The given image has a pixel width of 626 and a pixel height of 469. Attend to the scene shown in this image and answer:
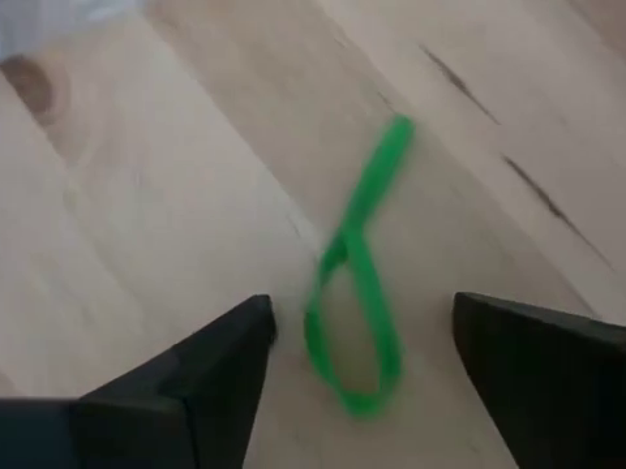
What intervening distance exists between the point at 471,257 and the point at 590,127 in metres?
0.053

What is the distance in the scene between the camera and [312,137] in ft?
0.394

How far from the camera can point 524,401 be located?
0.071m

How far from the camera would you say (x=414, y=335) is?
108mm

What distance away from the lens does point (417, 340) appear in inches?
4.25

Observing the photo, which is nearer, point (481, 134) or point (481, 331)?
point (481, 331)

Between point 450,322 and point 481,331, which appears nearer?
point 481,331

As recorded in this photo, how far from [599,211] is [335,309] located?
0.252 feet

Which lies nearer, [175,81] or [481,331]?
[481,331]

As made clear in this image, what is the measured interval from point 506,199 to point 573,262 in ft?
0.078

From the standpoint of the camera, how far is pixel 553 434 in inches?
2.52

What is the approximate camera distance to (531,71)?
12.2 centimetres

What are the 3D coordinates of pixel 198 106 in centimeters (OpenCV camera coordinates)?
(-3.3, -3.7, 12.3)

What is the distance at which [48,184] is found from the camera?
0.120 m

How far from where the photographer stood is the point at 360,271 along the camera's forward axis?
0.112 meters

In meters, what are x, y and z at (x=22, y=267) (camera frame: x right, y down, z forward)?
(-0.078, 0.009, 0.115)

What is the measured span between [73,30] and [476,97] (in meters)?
0.121

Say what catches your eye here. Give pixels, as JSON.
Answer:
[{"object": "green rubber band", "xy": [357, 313]}]
